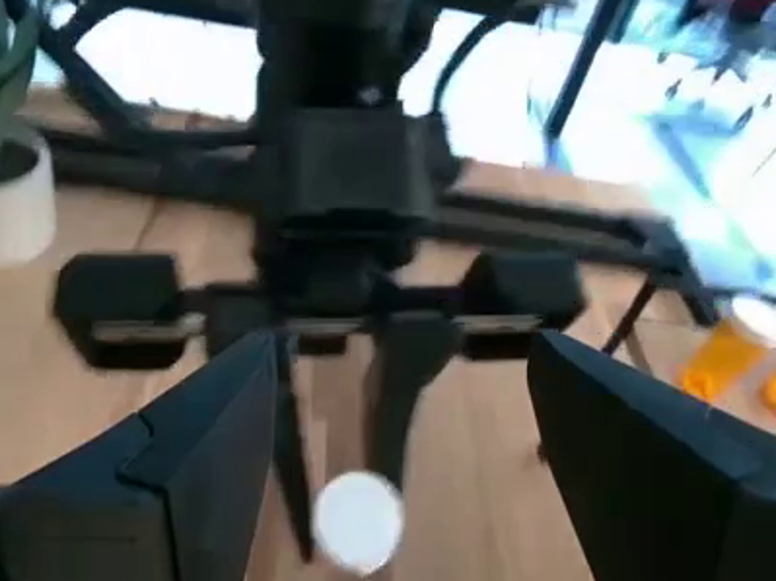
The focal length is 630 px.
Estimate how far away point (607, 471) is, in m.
0.080
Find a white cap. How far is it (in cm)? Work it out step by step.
Location: (360, 512)
Endpoints: (325, 486), (391, 552)
Span in pixels = √((391 − 325)² + (552 − 486)²) = 93 px
Real span ≈ 2.6 cm
Depth = focal length × real span / span in pixels = 630 × 2.6 / 93 = 17.6 cm
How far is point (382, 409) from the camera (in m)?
0.216
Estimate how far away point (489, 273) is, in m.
0.241
